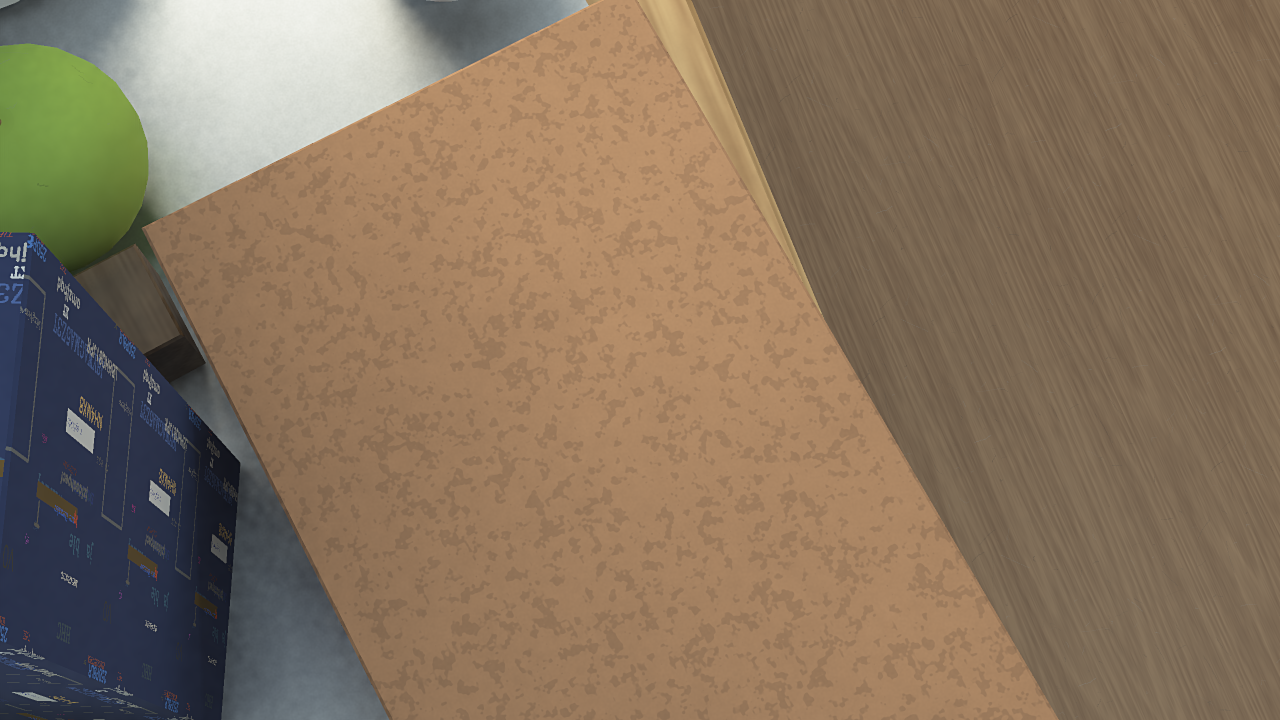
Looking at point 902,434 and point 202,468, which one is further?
point 902,434

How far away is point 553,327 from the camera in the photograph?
19.79 inches

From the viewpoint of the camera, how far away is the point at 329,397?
1.634ft

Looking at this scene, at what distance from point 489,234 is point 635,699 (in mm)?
120

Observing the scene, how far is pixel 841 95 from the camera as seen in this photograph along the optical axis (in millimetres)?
1538

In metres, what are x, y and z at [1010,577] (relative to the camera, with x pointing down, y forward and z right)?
(0.153, 1.446, 0.261)

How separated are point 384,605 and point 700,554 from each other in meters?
0.08

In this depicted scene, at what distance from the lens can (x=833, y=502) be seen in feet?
1.61

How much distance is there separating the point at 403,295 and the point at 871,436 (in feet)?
0.39

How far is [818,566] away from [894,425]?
996 mm

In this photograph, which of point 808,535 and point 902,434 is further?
point 902,434

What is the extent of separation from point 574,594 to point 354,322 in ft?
0.28

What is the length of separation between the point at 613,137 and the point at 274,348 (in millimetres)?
99

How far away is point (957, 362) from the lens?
58.50 inches

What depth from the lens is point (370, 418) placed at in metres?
0.50

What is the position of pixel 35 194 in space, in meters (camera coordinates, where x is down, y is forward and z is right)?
(-0.043, 0.535, -0.157)

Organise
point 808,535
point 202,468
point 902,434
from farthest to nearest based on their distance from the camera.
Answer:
point 902,434 → point 202,468 → point 808,535

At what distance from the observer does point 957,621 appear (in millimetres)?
485

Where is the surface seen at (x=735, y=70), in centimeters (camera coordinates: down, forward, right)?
(-21.7, 154.3, 7.2)

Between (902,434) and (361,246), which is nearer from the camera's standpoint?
(361,246)

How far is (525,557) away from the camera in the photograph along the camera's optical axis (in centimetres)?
48.8

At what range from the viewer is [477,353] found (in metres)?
0.50

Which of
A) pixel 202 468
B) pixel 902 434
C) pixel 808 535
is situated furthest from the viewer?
pixel 902 434
